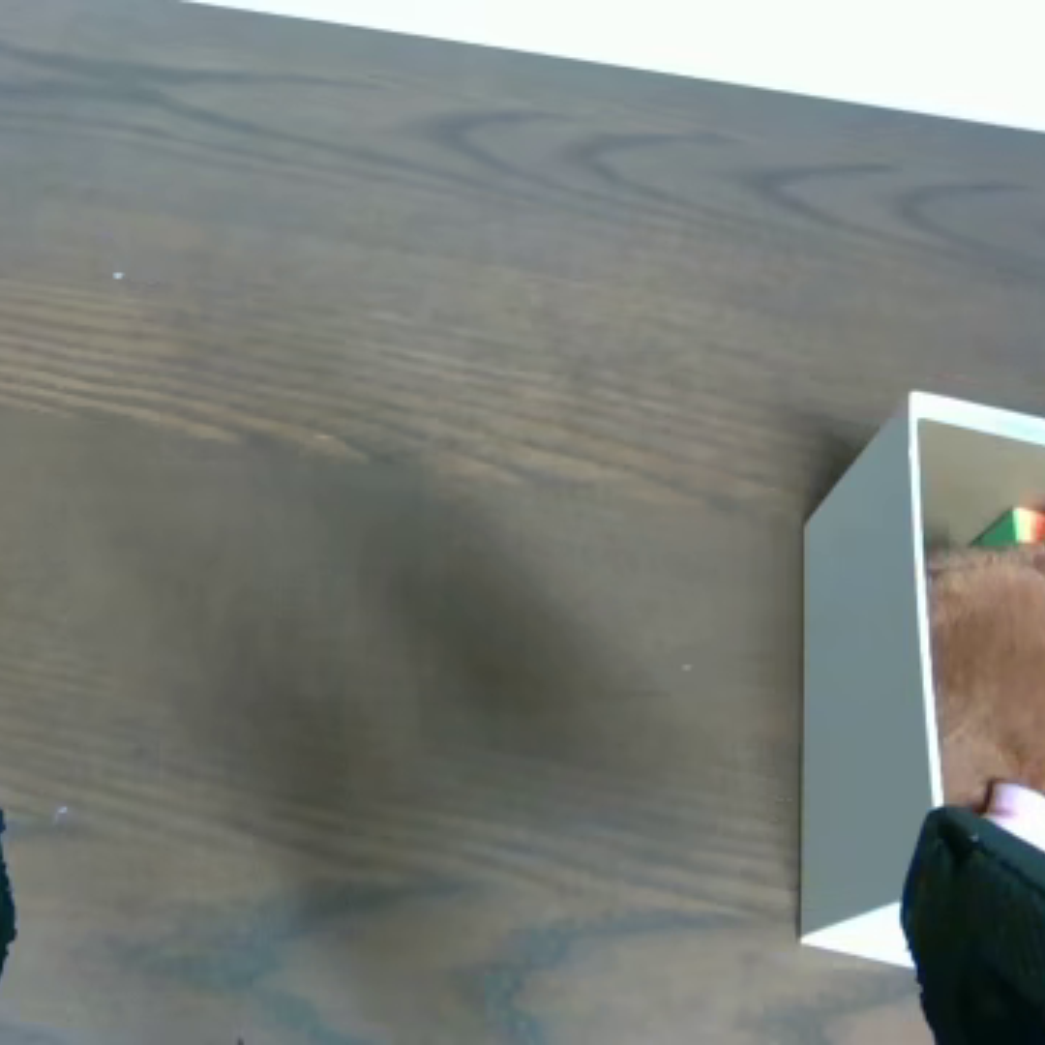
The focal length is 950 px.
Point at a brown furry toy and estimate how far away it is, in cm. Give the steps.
Location: (1029, 637)
Endpoints: (1027, 548), (1044, 791)
Apparent span = √((1044 − 1027)² + (791 − 548)²) = 244 px
Actual span ≈ 8.2 cm
Distance from the camera = focal length × actual span / apparent span = 950 × 8.2 / 244 = 31.9 cm
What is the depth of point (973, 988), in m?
0.079
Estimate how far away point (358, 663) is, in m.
0.388
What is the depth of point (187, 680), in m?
0.378
